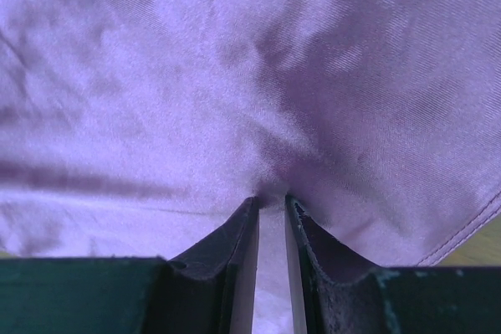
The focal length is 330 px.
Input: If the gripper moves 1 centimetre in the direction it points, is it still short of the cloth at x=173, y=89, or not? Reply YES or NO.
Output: YES
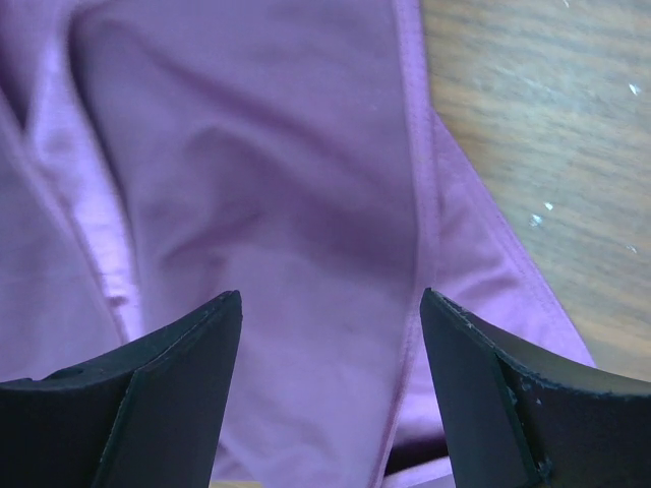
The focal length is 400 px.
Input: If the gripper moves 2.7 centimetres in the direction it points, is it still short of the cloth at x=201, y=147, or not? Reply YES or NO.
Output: YES
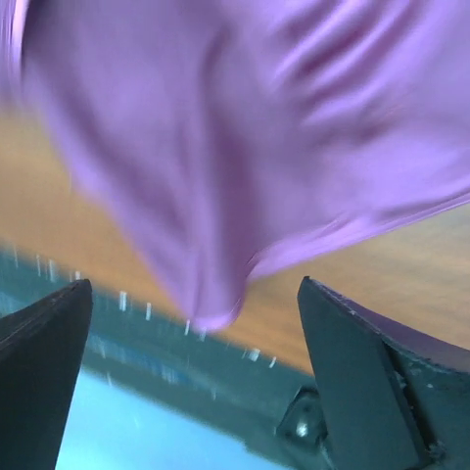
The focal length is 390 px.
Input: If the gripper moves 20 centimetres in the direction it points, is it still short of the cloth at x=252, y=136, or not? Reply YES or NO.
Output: NO
